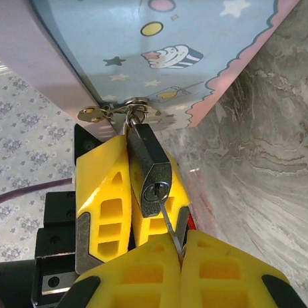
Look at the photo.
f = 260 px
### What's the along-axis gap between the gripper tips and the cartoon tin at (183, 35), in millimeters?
8

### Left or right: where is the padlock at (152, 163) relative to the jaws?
left

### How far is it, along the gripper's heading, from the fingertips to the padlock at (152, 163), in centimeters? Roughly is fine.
2

